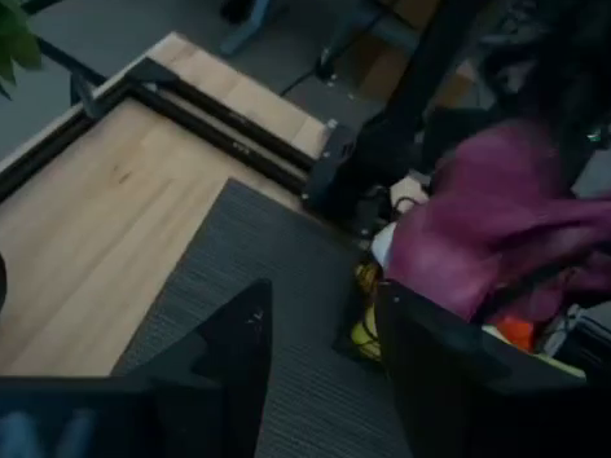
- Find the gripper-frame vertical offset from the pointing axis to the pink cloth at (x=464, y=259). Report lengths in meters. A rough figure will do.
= 0.06 down
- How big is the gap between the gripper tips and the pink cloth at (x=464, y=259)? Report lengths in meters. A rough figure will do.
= 0.19
